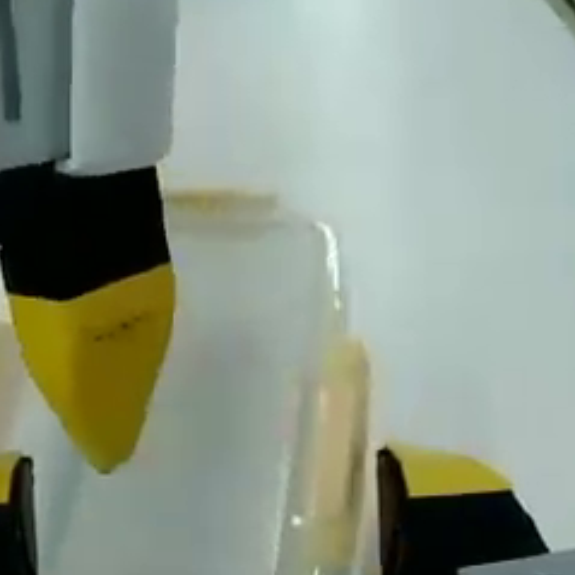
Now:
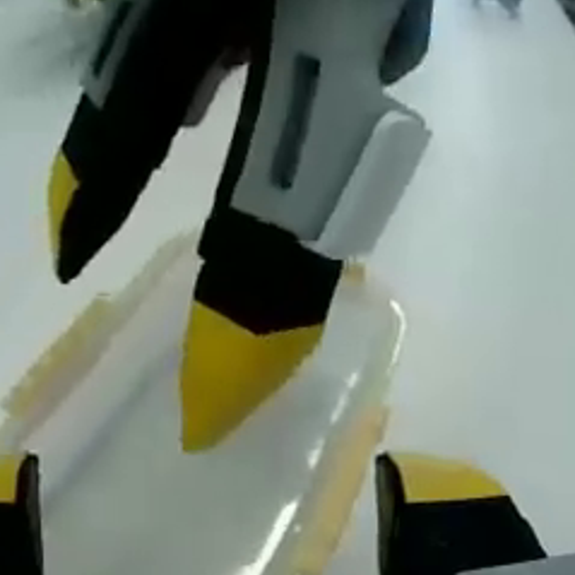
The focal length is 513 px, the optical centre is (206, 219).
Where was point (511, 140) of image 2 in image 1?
[398, 10]
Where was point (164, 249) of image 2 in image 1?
hidden
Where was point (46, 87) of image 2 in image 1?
out of view
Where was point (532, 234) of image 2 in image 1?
[453, 95]
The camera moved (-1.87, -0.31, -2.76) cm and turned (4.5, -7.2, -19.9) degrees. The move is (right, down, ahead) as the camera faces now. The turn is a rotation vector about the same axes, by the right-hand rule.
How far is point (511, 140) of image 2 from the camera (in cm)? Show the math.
Match in image 1: (398, 10)
Lens distortion: too large to triangulate
Depth ~ 40.5 cm
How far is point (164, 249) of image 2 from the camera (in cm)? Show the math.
Match in image 1: hidden, so can't triangulate
Depth ~ 31.8 cm
